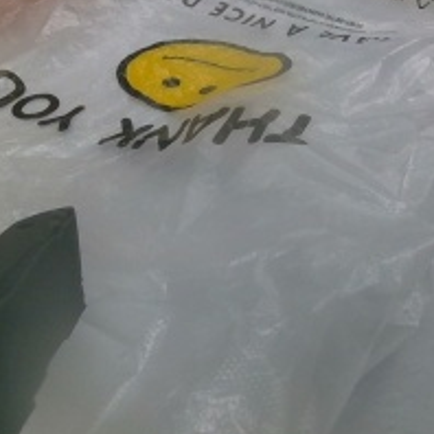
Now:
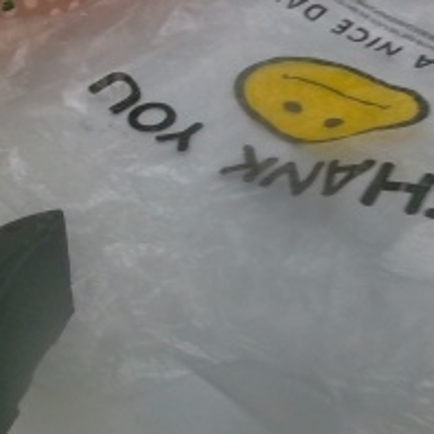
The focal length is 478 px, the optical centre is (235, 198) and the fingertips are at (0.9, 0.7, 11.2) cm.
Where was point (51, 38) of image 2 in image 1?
out of view
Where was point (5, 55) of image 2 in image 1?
out of view
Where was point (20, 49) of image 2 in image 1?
out of view
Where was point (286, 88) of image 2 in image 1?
[165, 67]
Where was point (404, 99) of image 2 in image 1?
[271, 61]
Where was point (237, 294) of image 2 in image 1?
[107, 239]
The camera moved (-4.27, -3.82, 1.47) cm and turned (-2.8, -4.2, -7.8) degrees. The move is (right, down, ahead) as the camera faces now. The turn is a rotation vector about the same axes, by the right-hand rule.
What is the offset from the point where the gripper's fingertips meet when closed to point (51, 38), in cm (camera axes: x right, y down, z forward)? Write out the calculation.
In image 1: out of view, so can't triangulate
Depth by eye ≈ 31.6 cm
Right of the camera ≈ -12.3 cm
Down from the camera ≈ -10.7 cm
From the fingertips = (right, down, depth) - fingertips = (-12.3, -10.7, 31.6) - (0.9, 0.7, 11.2) = (-13.2, -11.4, 20.4) cm
Between the fingers? no
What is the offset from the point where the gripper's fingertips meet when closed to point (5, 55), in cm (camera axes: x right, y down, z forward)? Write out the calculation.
In image 1: out of view, so can't triangulate
Depth by eye ≈ 29.7 cm
Right of the camera ≈ -14.4 cm
Down from the camera ≈ -9.0 cm
From the fingertips = (right, down, depth) - fingertips = (-14.4, -9.0, 29.7) - (0.9, 0.7, 11.2) = (-15.3, -9.7, 18.5) cm
Between the fingers? no
